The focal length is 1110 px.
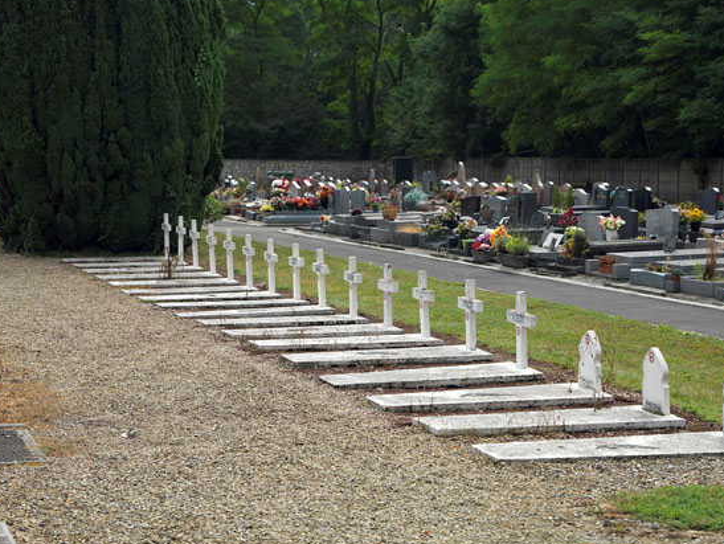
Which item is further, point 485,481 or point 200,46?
point 200,46

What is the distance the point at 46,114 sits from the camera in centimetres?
2411

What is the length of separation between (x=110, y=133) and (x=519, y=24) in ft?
104

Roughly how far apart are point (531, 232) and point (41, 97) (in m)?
11.1

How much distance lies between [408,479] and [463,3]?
5405cm

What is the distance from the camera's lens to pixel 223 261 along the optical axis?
78.0 ft

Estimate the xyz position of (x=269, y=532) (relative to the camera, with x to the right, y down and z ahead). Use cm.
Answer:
(-52, 147, 629)

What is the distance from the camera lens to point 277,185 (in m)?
41.3

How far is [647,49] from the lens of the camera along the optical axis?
140ft

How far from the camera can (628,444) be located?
27.7 feet

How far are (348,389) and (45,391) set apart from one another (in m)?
2.82

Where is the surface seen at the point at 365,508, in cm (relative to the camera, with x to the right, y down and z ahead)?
(2, 145, 679)

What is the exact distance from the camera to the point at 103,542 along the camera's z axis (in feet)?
20.1

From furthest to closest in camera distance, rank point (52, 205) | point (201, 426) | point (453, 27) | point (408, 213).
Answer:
1. point (453, 27)
2. point (408, 213)
3. point (52, 205)
4. point (201, 426)

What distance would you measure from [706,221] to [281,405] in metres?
21.4

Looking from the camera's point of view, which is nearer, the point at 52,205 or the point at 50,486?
the point at 50,486

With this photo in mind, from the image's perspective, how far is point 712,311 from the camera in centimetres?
1678

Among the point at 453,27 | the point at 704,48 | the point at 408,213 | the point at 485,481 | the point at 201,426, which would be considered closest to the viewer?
the point at 485,481

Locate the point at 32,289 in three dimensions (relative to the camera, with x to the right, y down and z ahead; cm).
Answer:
(-548, 29, 1873)

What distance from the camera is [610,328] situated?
1487 centimetres

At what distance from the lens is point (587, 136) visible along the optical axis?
53.4 m

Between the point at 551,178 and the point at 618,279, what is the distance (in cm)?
3392

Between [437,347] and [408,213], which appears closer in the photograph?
[437,347]
